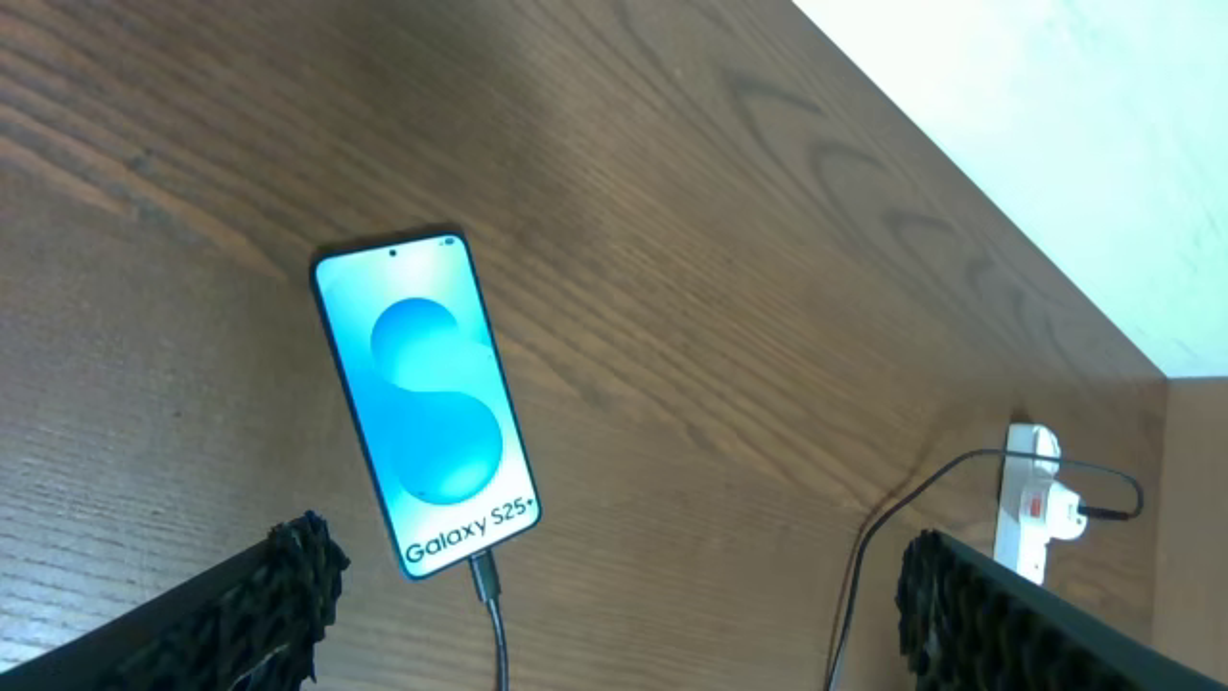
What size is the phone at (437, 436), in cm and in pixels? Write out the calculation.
Real span ≈ 15.8 cm
Edges: (383, 242), (471, 554)
Span in pixels = √((471 - 383)² + (554 - 242)²) = 324 px
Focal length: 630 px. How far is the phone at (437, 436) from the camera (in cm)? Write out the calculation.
Depth = focal length · real span / span in pixels = 630 · 15.8 / 324 = 30.7 cm
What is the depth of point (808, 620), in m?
0.452
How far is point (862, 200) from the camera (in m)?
0.519
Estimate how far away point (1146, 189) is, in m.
0.574
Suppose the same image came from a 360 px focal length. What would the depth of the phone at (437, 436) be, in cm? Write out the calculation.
Depth = focal length · real span / span in pixels = 360 · 15.8 / 324 = 17.6 cm
